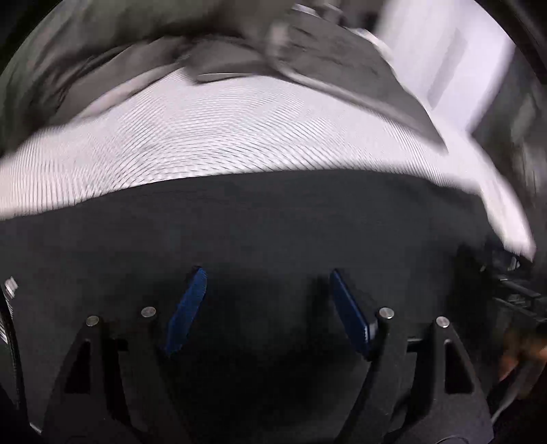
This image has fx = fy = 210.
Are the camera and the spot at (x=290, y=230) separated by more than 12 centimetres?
yes
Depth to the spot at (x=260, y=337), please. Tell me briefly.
Roughly 11.4 centimetres from the viewpoint.
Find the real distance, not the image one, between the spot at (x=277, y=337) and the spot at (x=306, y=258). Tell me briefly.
~6.1 centimetres
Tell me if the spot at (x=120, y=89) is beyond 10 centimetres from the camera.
yes
